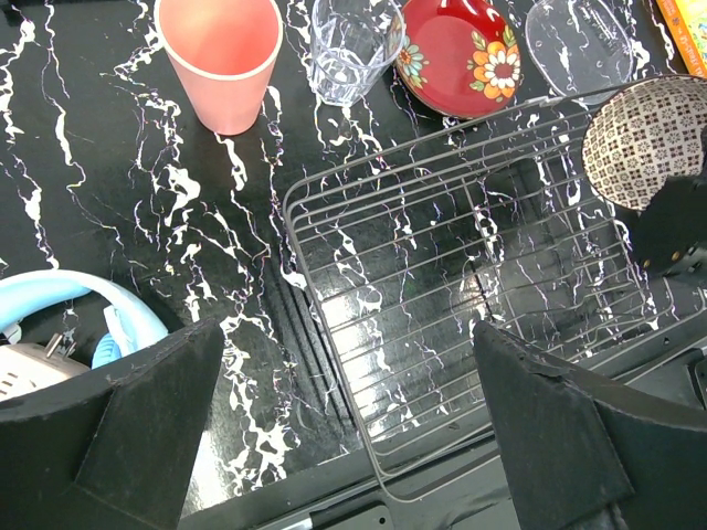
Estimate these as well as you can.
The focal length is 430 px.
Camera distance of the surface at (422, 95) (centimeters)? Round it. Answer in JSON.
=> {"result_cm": 46}
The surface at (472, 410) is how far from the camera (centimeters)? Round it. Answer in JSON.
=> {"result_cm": 45}
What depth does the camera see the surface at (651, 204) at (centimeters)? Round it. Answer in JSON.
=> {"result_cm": 25}
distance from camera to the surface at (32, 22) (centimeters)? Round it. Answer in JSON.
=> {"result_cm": 39}
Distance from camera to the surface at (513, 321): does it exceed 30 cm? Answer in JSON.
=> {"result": true}
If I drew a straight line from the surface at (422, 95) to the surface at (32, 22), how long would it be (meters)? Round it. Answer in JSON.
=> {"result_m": 0.37}
